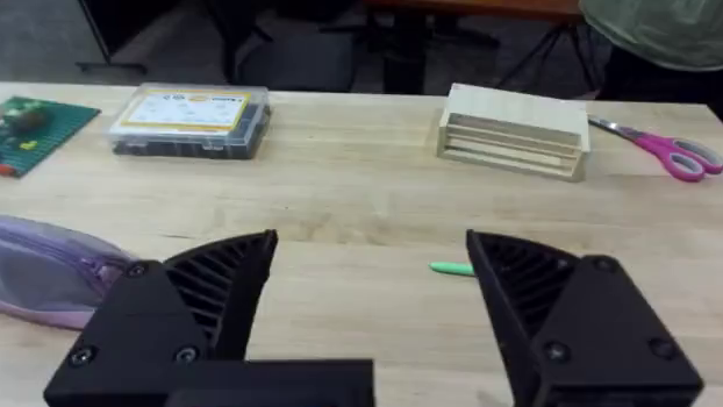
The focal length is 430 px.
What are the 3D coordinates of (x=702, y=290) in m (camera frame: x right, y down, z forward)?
(0.347, 0.088, 0.427)

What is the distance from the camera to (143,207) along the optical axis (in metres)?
0.516

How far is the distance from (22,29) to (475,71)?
3297mm

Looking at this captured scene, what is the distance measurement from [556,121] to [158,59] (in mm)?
2895

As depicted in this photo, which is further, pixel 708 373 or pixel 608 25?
pixel 608 25

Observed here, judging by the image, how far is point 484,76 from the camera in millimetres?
2501

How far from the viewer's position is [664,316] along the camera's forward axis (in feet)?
1.333

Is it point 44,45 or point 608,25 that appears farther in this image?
point 44,45

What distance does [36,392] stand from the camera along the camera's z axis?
0.367 metres

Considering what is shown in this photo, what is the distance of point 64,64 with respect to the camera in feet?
9.157

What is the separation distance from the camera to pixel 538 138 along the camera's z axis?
54.4 centimetres

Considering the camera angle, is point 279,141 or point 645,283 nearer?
point 645,283

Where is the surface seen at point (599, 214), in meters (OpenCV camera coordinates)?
(0.282, 0.013, 0.500)

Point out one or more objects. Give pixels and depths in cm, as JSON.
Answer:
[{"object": "pale wooden box", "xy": [514, 129], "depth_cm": 54.7}]

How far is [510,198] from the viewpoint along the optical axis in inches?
20.55

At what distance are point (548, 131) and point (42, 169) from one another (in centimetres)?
66.1

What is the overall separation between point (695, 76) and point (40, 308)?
127.0 cm

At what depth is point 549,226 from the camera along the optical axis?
1.604ft
